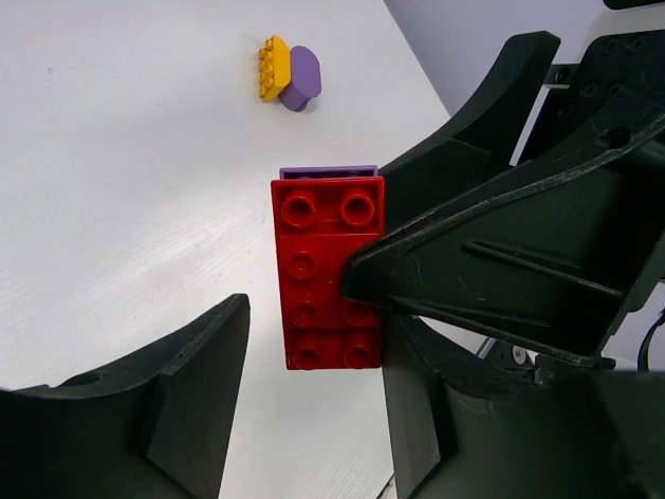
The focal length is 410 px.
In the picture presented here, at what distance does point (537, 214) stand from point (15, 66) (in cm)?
38.4

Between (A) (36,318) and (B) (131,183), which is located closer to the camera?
(A) (36,318)

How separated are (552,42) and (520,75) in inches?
0.69

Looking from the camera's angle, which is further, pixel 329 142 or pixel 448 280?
pixel 329 142

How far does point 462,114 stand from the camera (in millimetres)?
167

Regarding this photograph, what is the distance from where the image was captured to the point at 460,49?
633 mm

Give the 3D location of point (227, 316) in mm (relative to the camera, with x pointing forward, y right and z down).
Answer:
(119, -30, 19)

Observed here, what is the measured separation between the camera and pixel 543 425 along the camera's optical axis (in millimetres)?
42

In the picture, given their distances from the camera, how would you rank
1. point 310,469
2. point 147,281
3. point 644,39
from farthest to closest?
point 310,469 > point 147,281 > point 644,39

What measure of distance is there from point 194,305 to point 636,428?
13.60 inches

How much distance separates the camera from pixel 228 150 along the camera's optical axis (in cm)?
40.4

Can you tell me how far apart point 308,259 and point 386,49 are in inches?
22.03

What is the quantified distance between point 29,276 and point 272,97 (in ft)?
0.92

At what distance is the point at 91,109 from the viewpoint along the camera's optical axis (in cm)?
33.8

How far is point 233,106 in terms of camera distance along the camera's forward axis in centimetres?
41.9

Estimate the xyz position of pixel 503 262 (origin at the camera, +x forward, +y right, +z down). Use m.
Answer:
(0.118, 0.049, 0.004)

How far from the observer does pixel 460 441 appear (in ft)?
0.19

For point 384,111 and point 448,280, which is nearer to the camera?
point 448,280

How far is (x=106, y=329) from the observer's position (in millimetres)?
303

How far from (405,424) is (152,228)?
302mm

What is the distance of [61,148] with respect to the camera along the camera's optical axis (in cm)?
31.7

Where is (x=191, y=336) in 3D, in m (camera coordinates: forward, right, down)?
(0.100, -0.034, 0.021)

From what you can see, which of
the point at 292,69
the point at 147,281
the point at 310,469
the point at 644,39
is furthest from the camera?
the point at 292,69
